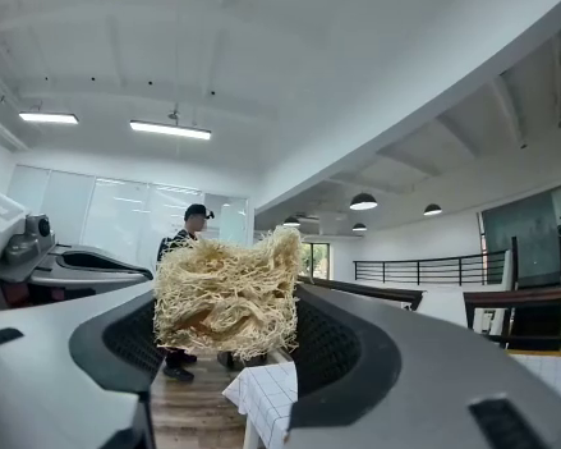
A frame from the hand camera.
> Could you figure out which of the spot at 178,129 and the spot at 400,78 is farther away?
the spot at 178,129
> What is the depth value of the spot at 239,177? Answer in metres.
3.98 metres
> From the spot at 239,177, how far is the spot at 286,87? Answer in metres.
2.03 metres
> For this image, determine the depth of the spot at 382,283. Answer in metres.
7.73 metres
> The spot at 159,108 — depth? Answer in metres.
2.61 metres
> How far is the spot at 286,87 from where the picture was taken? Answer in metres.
2.66 metres
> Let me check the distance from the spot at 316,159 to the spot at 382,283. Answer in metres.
7.36 metres
